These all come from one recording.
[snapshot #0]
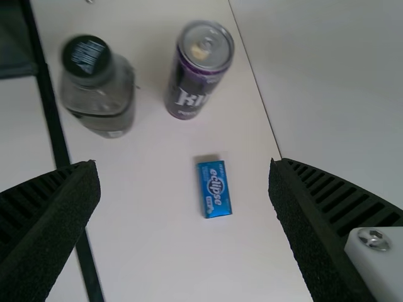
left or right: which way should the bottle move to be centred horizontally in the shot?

Right

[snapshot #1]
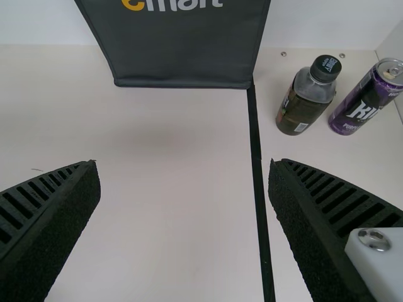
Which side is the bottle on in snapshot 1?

Right

